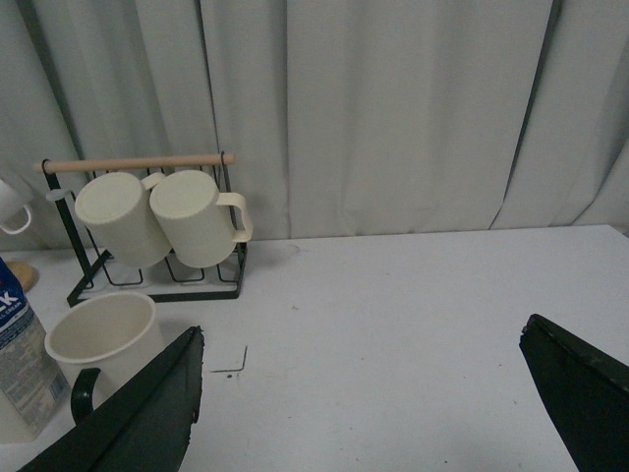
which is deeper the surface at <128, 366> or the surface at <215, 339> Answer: The surface at <215, 339> is deeper.
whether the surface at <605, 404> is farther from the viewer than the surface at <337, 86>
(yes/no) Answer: no
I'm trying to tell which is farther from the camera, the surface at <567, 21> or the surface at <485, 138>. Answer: It would be the surface at <485, 138>.
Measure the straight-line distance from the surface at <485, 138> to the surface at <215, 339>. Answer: They're about 17.7 in apart.
